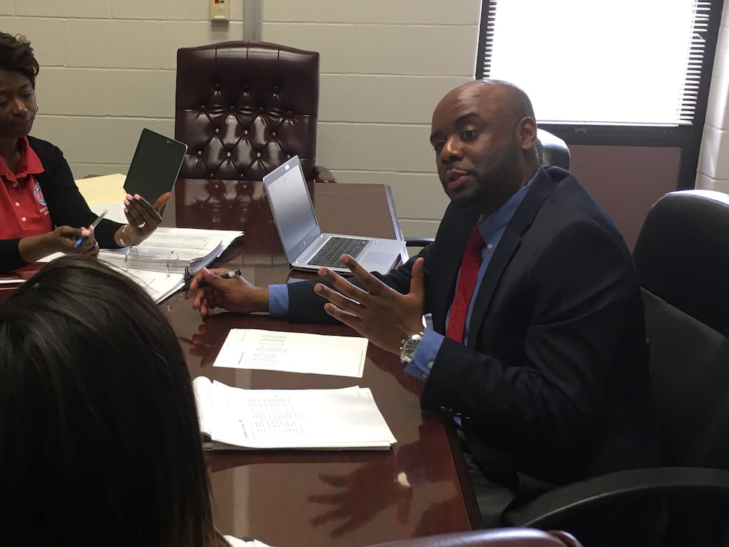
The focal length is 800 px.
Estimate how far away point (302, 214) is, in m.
2.01
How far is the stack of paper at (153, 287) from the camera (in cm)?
178.9
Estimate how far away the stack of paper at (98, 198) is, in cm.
262.5
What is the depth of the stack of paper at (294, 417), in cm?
118.5
